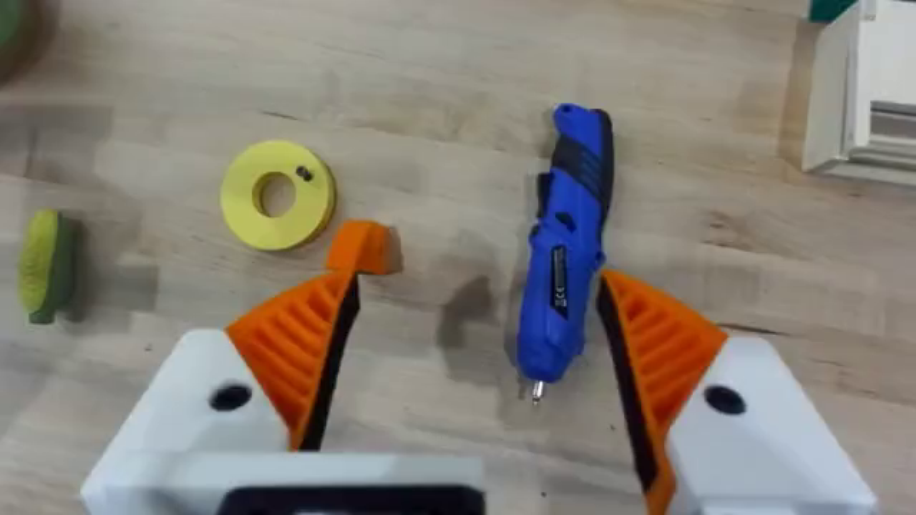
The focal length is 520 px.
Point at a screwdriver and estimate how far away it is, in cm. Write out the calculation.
Position in the image: (564, 245)
Endpoints: (548, 382), (584, 109)
Size in pixels = sqrt((584 - 548)^2 + (382 - 109)^2) = 275 px
Physical size ≈ 19.9 cm
Depth = focal length * physical size / size in pixels = 520 * 19.9 / 275 = 37.6 cm
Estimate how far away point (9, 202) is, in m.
0.452
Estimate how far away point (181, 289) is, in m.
0.432
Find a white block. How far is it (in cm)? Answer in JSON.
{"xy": [859, 86], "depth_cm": 34.5}
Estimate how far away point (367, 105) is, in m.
0.434
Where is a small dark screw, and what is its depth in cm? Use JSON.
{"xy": [305, 175], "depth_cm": 40.9}
